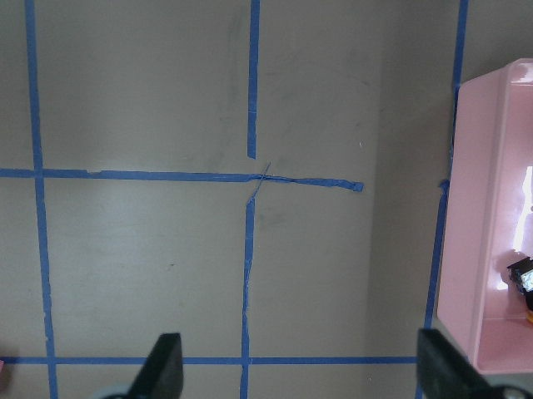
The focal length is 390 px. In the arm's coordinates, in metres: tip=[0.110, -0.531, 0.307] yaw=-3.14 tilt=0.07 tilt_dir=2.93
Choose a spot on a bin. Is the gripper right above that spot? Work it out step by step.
Bin: at (487, 208)
Where the gripper would land: (263, 219)
Gap right in the image ≈ 0.220 m
Gap up in the image ≈ 0.019 m
Image right, in the arm's axes = (cos(yaw), sin(yaw)) = (cos(-3.14), sin(-3.14)) = (-1.000, -0.002)
Image up, in the arm's axes = (-sin(yaw), cos(yaw)) = (0.002, -1.000)
Move = gap right · image right + gap up · image up = 0.220 · (-1.000, -0.002) + 0.019 · (0.002, -1.000) = (-0.220, -0.019) m
New position = tip + move = (0.110, -0.531) + (-0.220, -0.019) = (-0.110, -0.550) m
Length of the move = √((-0.220)² + (-0.019)²) = 0.221 m
Lined up (within 0.02 m)? 0.221 ≥ 0.02, so no
